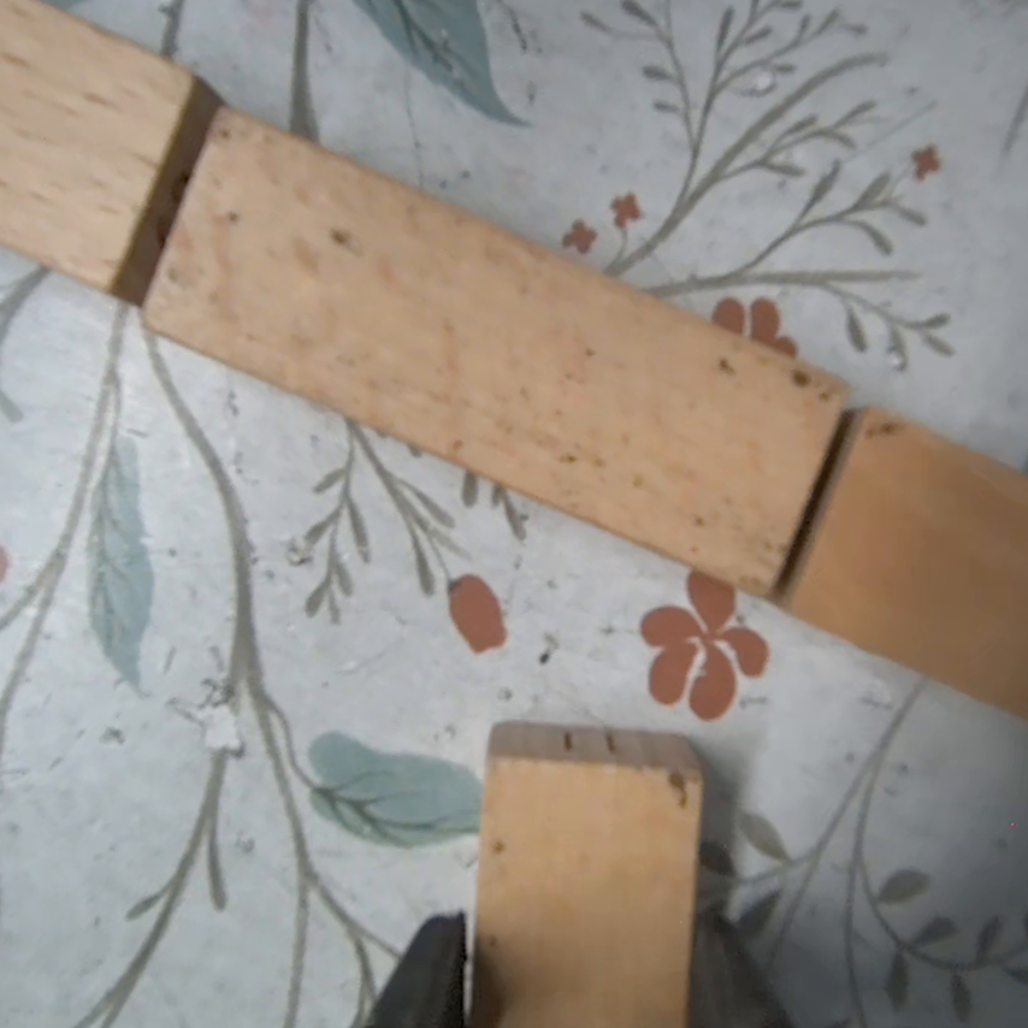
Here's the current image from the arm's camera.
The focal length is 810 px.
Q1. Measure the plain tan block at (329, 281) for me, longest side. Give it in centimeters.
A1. Looks like 7.5 cm.

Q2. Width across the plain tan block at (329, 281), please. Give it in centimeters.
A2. Approximately 2.4 cm.

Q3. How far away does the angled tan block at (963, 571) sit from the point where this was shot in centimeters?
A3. Close to 9.2 cm.

